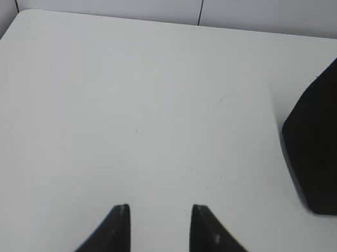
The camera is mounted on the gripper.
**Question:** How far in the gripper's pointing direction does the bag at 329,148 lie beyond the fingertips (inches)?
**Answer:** 9.2

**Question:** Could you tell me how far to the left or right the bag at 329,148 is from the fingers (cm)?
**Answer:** 19.0 right

